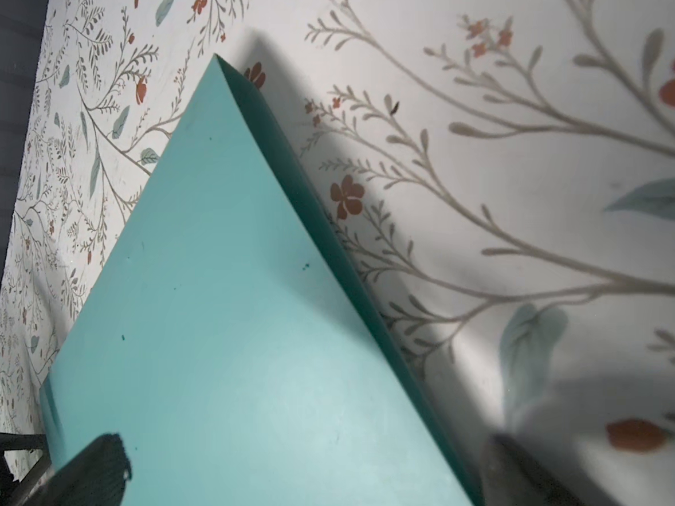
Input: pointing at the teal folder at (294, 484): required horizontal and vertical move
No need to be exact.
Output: Left 0cm, down 4cm
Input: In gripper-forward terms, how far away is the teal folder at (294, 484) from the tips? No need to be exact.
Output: 2cm
